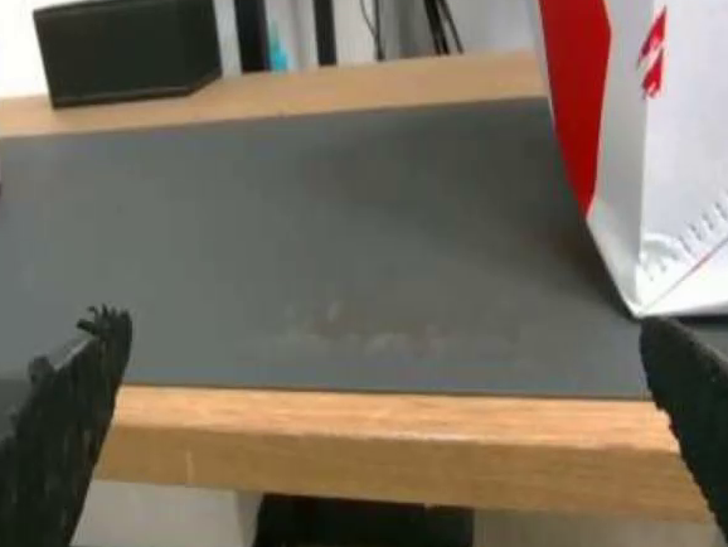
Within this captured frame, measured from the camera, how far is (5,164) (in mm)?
598

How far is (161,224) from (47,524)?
347mm

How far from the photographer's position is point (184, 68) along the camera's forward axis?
0.783 m

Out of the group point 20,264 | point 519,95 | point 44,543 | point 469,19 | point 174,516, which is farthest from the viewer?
point 469,19

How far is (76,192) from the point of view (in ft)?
1.634

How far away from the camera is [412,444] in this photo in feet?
0.784

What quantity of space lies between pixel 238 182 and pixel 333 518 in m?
0.905

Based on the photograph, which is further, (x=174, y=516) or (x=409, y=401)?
(x=174, y=516)

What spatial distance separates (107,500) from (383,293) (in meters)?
1.128

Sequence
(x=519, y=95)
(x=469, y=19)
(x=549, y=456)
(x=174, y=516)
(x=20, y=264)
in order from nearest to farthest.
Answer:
(x=549, y=456), (x=20, y=264), (x=519, y=95), (x=174, y=516), (x=469, y=19)

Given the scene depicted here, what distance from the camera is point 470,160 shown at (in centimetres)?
45.7

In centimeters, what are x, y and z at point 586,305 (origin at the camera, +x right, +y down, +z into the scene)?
(10.1, 1.1, 28.5)

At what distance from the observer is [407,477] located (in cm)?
24.5

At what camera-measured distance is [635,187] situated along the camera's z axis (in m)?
0.252

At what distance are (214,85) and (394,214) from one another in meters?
0.532

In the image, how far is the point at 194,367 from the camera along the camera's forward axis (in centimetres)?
28.0

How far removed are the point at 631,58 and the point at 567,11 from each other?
0.034 metres

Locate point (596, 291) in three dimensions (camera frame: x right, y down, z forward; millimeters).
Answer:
(109, 7, 294)

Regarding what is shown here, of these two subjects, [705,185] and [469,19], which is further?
[469,19]

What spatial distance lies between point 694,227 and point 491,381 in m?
0.092

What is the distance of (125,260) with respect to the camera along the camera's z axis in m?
0.379

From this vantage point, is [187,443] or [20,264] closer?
[187,443]

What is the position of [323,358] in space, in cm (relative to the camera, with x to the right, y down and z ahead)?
(-1.9, 2.9, 27.5)
